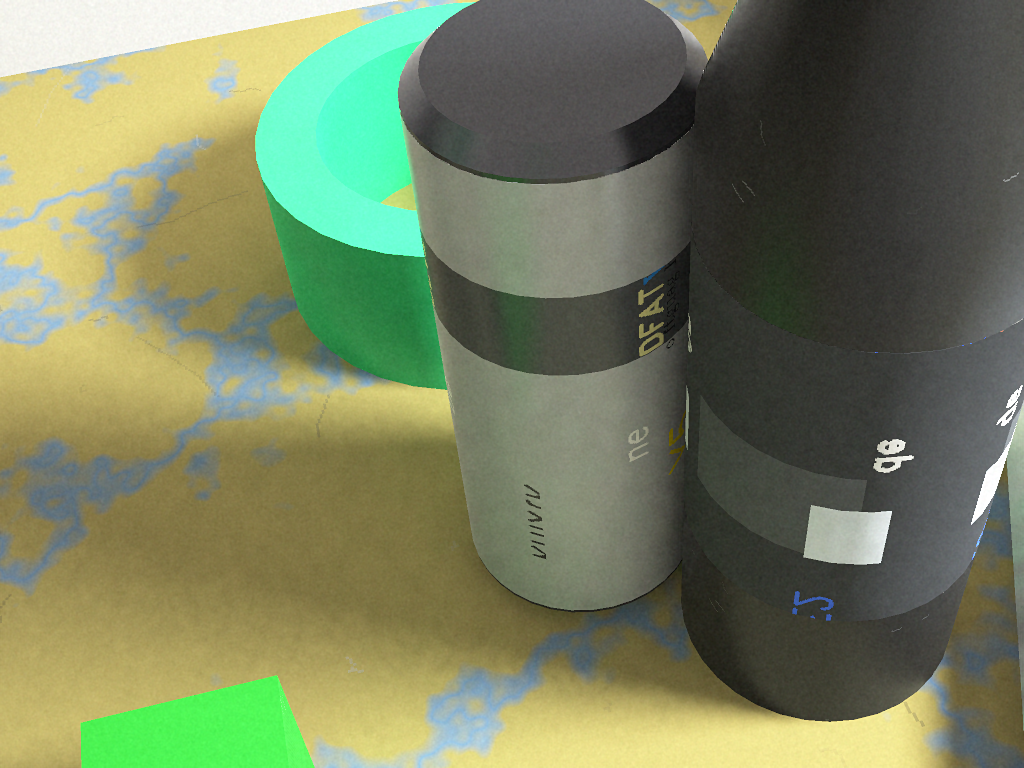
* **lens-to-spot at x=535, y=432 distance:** 10.2 inches
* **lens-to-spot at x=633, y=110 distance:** 8.5 inches
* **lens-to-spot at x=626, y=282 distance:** 9.1 inches
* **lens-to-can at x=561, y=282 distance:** 9.0 inches
